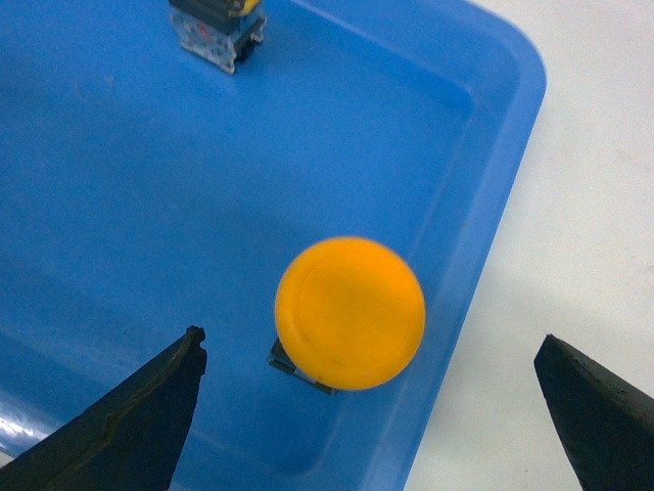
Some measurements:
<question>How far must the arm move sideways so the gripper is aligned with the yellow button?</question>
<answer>Just about 0.5 centimetres left.</answer>
